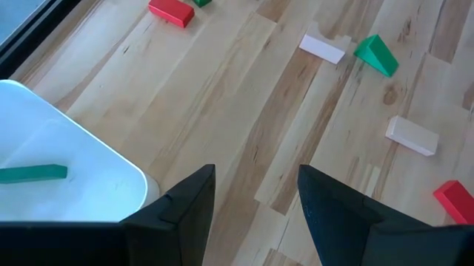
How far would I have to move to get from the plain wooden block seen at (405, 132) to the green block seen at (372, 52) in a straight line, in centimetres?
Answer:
roughly 12.2 centimetres
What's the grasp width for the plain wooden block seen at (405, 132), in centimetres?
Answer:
I'd put it at 3.2 centimetres.
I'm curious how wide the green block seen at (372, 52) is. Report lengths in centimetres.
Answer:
About 3.3 centimetres.
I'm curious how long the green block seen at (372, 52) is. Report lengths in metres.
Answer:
Probably 0.065 metres.
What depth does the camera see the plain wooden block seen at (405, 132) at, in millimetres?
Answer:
Looks like 315 millimetres.
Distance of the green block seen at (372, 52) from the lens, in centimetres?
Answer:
The depth is 33.9 centimetres.
